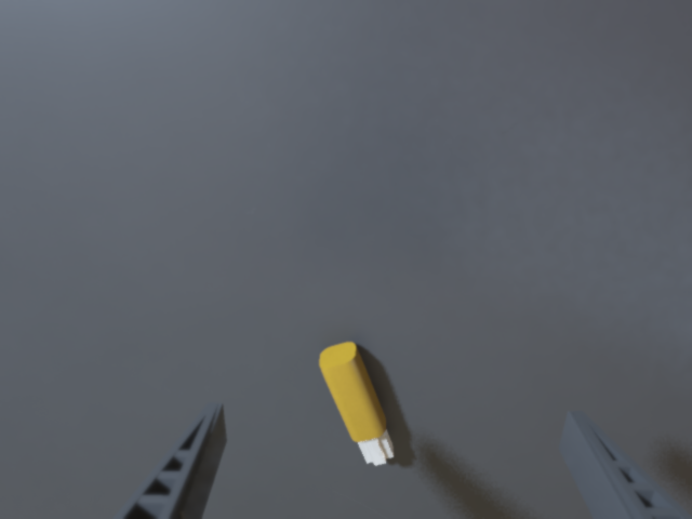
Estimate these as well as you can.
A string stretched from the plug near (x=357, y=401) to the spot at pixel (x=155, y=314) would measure 3.3 in.
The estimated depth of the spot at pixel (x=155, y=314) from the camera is 7.5 in.
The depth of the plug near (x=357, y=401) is 7.4 in.
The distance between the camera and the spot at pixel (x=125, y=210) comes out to 6.8 in.
